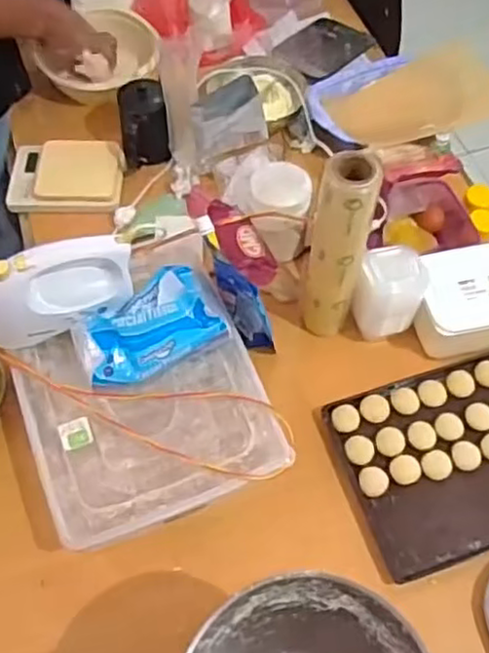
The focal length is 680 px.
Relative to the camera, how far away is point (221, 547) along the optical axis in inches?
33.16

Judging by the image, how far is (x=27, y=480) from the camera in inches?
33.02

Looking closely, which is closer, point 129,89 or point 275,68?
point 129,89

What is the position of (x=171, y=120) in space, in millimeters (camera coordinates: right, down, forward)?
(-116, -330, 1091)

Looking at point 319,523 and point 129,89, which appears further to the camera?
point 129,89

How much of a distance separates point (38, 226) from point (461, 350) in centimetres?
66.6

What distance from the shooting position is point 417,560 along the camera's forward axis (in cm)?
81.3

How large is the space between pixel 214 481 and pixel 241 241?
0.304 m

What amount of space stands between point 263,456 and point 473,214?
1.664 ft

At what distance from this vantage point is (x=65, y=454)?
31.86 inches

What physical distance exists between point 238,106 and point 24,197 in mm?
359

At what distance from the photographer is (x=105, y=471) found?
0.806m

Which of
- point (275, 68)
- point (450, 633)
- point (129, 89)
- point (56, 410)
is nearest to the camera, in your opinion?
point (450, 633)

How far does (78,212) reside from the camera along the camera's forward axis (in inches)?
42.14

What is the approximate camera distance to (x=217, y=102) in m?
1.038

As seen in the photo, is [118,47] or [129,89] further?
[118,47]

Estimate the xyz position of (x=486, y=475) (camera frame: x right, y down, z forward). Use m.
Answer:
(0.314, 0.193, 0.874)

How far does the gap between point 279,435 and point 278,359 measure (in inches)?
5.64

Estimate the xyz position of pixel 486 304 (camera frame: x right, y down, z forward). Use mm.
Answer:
(327, -30, 909)

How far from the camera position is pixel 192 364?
890mm

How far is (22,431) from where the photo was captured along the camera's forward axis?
0.843 m

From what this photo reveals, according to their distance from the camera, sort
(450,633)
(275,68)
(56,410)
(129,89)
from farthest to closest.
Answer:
1. (275,68)
2. (129,89)
3. (56,410)
4. (450,633)

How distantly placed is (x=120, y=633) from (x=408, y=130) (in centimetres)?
86.4
